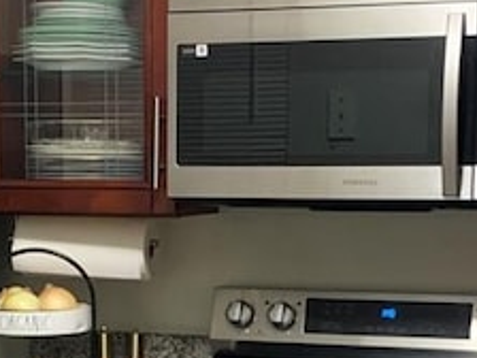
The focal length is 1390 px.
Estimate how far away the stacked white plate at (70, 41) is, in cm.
280.1
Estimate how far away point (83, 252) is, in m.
2.96
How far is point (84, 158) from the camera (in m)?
2.83
